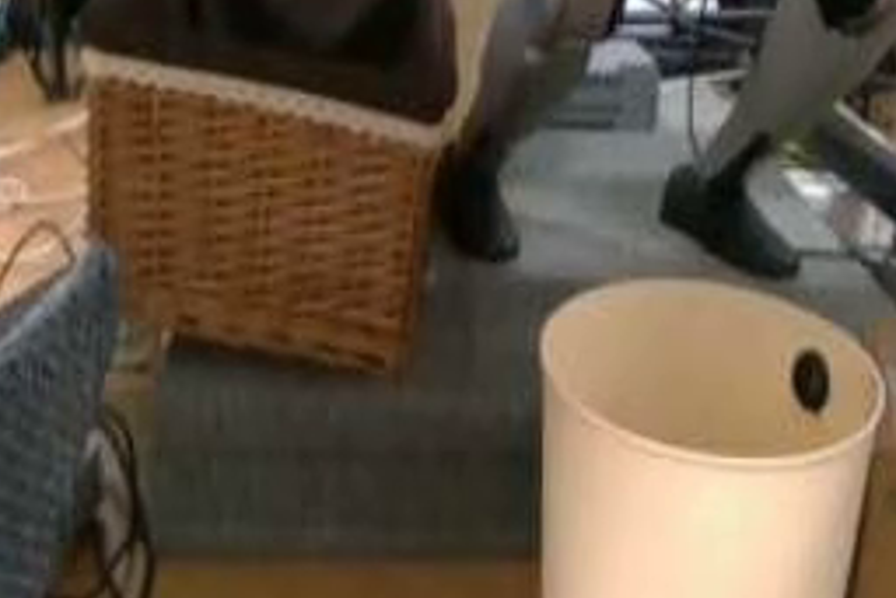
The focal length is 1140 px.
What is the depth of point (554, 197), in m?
1.467
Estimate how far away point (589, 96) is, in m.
1.712
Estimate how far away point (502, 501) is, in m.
1.026
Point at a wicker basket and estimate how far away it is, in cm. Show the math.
Position in the image: (260, 208)
Edges: (92, 185), (425, 249)
Apparent span = √((425 − 92)² + (249 − 185)²) = 339 px
Physical span ≈ 29.0 cm
Distance = focal length × physical span ÷ apparent span = 1140 × 29.0 ÷ 339 = 97.5 cm
